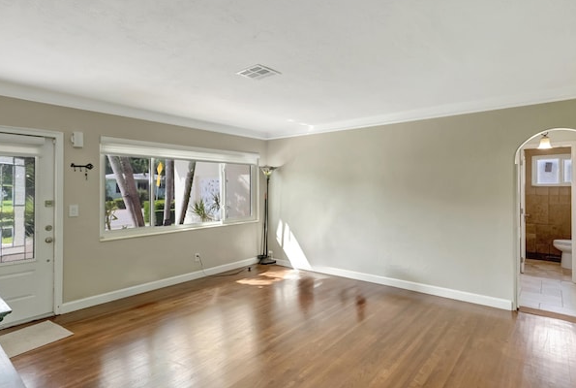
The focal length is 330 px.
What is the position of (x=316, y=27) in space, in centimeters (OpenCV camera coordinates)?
(18, -110, 218)

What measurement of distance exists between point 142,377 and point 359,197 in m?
3.68

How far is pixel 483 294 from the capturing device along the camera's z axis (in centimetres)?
404

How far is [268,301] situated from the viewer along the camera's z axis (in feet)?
13.5

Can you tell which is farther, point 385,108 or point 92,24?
point 385,108

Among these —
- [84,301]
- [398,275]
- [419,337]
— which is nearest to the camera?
[419,337]

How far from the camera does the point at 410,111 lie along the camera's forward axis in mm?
4481

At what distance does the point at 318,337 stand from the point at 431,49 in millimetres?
2666

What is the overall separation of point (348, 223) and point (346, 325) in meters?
2.03

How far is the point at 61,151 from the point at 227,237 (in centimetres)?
274

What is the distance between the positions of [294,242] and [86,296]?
3.25m

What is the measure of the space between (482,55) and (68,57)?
334 centimetres

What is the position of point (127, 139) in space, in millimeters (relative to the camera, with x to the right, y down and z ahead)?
(-2085, -708, 4229)

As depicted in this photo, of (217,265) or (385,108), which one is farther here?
(217,265)

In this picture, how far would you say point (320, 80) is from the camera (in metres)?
3.26

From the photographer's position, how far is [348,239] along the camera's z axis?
17.1ft

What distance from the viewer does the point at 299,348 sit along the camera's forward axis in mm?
2906

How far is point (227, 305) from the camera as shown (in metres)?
3.97

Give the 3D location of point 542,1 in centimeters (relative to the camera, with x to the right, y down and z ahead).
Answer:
(146, -110, 190)

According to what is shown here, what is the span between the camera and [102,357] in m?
2.72

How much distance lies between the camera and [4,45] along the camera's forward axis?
7.85 feet

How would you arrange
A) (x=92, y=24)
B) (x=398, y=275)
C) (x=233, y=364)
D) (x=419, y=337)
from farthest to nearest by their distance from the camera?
(x=398, y=275) > (x=419, y=337) > (x=233, y=364) > (x=92, y=24)

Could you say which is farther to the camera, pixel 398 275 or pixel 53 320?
pixel 398 275
